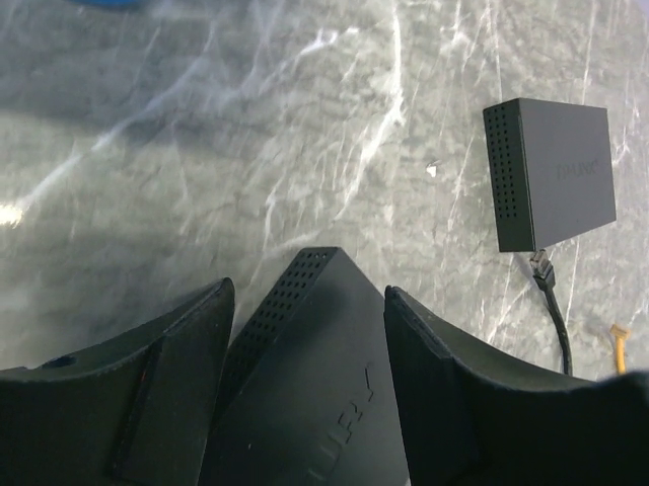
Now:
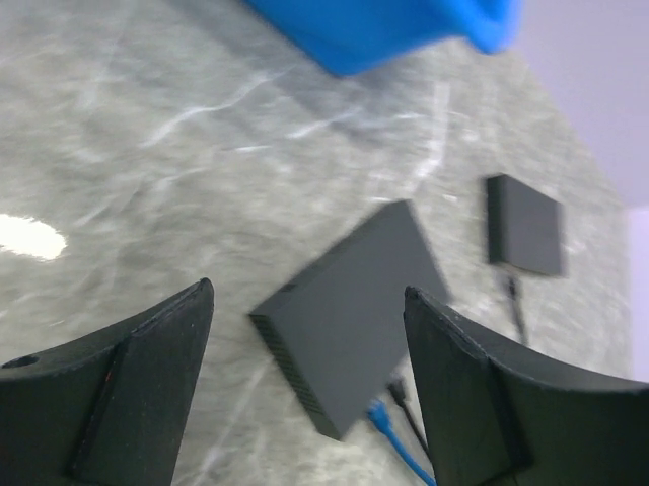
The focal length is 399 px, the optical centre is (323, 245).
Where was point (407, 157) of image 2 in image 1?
[331, 131]
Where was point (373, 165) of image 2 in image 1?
[258, 182]
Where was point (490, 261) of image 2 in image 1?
[503, 248]
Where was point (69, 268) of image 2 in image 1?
out of view
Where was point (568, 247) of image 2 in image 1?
[608, 160]
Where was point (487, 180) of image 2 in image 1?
[486, 111]
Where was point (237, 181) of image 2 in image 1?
out of view
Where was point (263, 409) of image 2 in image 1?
out of view
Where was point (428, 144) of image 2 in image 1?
[372, 85]
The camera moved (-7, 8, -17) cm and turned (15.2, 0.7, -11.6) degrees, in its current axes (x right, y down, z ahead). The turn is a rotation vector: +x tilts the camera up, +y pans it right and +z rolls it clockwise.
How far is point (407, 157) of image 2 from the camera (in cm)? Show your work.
Match in image 1: (331, 131)
Lens distortion: small
Without the rotation = (331, 131) rotated by (-15.2, -0.7, 11.6) degrees = (337, 242)
Disparity in y = 242 − 157 = 85 px
Pixels from centre = 242 − 245 = -3 px
Depth = (focal length × move down − pixels from centre × move ahead) / disparity = (399 × 8 − (-3) × (-17)) / 85 = (3192 − 51) / 85 = 3141 / 85 = 37.0 cm
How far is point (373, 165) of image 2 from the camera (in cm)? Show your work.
Match in image 1: (258, 182)
Lens distortion: small
Without the rotation = (258, 182) rotated by (-15.2, -0.7, 11.6) degrees = (257, 276)
Disparity in x = 257 − 373 = -116 px
Pixels from centre = 257 − 323 = -66 px
Depth = (focal length × move right − pixels from centre × move ahead) / disparity = (399 × (-7) − (-66) × (-17)) / (-116) = (-2793 − 1122) / (-116) = -3915 / (-116) = 33.8 cm
